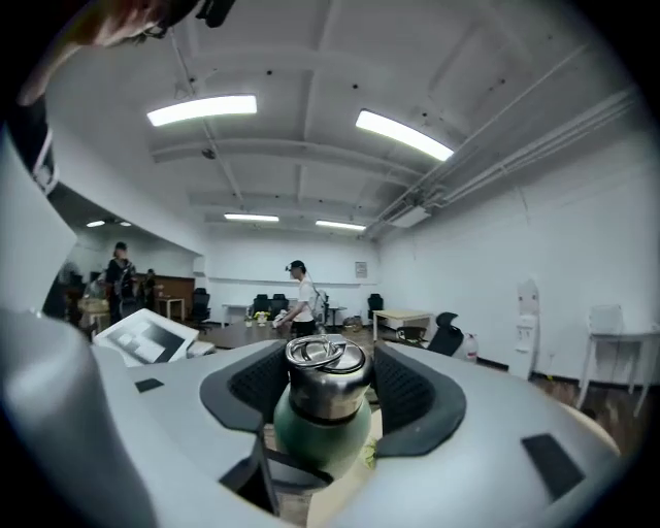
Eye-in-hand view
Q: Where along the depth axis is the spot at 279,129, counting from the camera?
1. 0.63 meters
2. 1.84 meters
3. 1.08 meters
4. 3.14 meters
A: 2. 1.84 meters
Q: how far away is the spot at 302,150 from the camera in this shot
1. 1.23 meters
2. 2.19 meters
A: 2. 2.19 meters
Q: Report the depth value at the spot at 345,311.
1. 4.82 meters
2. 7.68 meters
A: 1. 4.82 meters
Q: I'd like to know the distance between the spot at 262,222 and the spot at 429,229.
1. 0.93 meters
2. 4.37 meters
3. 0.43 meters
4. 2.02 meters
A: 2. 4.37 meters
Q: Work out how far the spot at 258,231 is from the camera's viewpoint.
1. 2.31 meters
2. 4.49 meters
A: 2. 4.49 meters
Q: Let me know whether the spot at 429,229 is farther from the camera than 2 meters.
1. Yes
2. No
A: 1. Yes
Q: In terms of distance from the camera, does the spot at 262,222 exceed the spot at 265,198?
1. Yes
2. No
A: 1. Yes
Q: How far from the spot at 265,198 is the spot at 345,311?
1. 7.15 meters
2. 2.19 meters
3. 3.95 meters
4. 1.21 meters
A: 3. 3.95 meters
